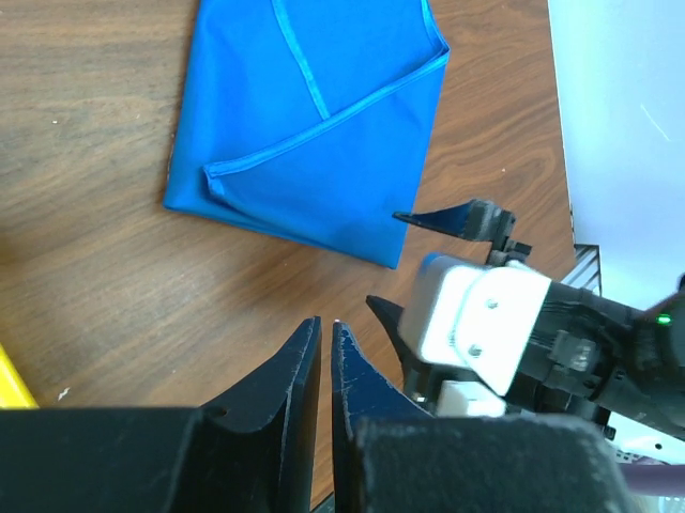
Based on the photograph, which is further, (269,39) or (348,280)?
(348,280)

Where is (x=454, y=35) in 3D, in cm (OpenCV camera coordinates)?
(11.0, -23.5, 43.4)

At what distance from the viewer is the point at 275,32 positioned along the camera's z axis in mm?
309

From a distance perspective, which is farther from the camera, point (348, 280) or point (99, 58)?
point (348, 280)

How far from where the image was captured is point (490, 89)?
481 mm

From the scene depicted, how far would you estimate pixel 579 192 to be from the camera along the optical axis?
0.667 meters

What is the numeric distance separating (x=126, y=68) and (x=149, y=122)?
0.034 meters

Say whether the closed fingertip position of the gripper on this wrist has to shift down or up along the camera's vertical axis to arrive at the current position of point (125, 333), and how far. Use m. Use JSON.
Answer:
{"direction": "down", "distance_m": 0.026}

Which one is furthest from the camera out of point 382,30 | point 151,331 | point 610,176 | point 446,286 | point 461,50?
point 610,176

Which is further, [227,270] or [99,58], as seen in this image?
[227,270]

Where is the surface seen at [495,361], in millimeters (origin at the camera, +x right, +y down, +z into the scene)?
(57, 40, 162)

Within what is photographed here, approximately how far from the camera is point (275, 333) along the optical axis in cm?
35.1

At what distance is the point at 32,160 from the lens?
0.786 feet

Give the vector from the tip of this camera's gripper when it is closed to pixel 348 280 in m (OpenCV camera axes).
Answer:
(0.007, -0.005, 0.242)

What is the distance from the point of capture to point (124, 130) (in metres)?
0.266

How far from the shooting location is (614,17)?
0.533 meters

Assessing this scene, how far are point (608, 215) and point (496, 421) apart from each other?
0.741m

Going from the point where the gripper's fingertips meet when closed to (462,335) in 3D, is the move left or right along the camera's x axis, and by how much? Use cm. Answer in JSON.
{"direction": "right", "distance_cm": 5.1}

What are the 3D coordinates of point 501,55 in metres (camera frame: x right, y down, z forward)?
(0.179, -0.241, 0.486)

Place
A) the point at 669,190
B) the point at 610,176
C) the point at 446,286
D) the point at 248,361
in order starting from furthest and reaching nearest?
the point at 610,176 > the point at 669,190 > the point at 248,361 > the point at 446,286

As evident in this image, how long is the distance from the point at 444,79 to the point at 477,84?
0.057 meters

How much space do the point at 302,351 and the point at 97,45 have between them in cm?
25.3

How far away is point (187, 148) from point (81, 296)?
117 millimetres

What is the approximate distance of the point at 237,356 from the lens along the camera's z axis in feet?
1.089

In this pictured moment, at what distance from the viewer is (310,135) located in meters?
0.342

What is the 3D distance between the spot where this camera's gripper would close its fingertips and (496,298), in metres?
0.064

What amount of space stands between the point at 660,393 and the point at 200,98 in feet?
0.974
